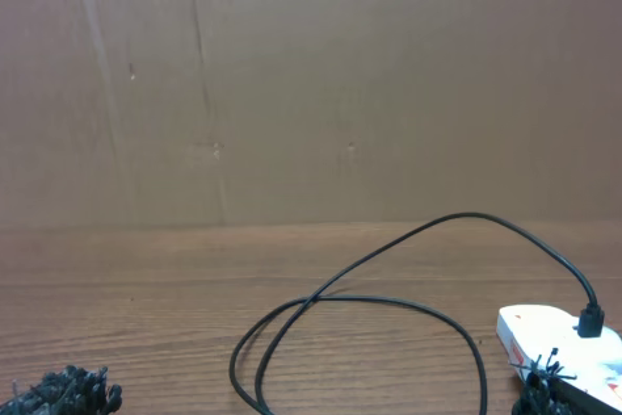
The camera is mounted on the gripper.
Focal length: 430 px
Relative to the jaws, the side-to-side position of the black plug at pixel (591, 321) is nineteen centimetres right.
The gripper's remaining advance to be level with the black plug at pixel (591, 321) is seventeen centimetres.
